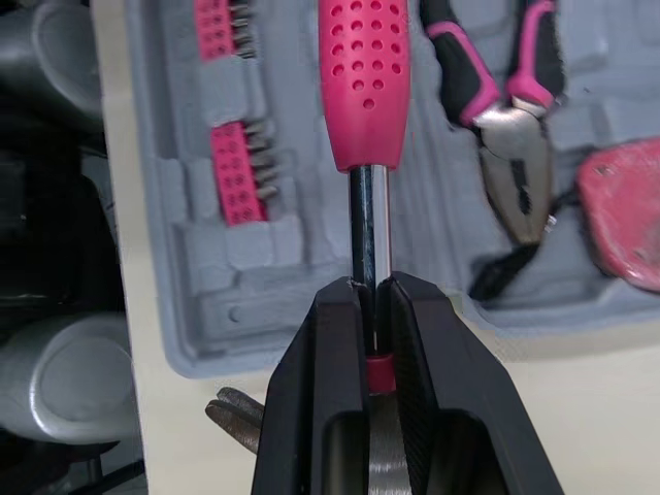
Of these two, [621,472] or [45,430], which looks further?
[45,430]

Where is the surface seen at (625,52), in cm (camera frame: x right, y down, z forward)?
(12.0, -8.1, 16.4)

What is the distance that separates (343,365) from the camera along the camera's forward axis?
64 millimetres

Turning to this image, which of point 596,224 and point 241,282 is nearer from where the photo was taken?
point 596,224

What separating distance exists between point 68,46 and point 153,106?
0.559ft

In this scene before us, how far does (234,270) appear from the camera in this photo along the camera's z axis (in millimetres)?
186

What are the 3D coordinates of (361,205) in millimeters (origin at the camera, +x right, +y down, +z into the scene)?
(7, -11, 97)

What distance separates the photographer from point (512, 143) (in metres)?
0.160

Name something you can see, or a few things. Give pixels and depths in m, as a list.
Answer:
- dotted handle (363, 84): 0.095 m

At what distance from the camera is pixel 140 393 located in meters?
0.194

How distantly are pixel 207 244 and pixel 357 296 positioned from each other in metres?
0.119

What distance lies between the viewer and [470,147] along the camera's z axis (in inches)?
6.44

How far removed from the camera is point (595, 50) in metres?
0.161

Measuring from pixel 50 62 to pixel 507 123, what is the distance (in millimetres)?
311

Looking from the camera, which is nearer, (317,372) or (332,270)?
(317,372)

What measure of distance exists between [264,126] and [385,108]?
0.105 metres

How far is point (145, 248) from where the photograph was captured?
0.660 ft

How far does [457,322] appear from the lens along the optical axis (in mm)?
72
